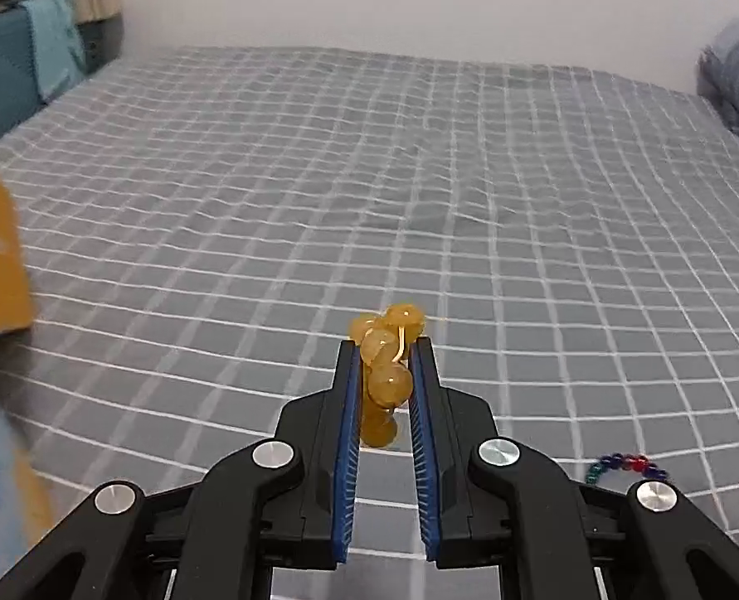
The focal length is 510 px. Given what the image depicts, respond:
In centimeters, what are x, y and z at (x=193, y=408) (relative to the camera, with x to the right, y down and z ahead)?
(-12.1, 7.7, 33.4)

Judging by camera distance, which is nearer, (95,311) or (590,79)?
(95,311)

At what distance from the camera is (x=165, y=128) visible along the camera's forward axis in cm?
77.6

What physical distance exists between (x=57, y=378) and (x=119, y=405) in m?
0.067

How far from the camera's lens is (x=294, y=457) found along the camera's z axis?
8.2cm

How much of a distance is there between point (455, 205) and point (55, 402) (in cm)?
48.6

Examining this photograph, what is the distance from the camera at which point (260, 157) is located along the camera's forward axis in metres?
0.706

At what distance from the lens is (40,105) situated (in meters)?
0.865

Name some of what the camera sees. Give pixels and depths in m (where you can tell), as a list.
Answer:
- multicoloured bead bracelet [624,466]
- amber bead bracelet [383,368]
- grey checked bed [469,206]: 0.609 m

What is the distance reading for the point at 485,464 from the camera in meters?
0.079

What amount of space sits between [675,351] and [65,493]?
1.581ft

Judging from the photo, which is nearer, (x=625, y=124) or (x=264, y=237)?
(x=264, y=237)

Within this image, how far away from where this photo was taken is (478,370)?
0.383 meters

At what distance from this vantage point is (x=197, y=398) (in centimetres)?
34.3

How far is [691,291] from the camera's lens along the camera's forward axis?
1.563 ft

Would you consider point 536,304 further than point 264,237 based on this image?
No

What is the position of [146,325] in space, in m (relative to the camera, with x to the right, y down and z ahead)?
(-0.188, 0.025, 0.404)

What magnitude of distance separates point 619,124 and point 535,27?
1.020 ft
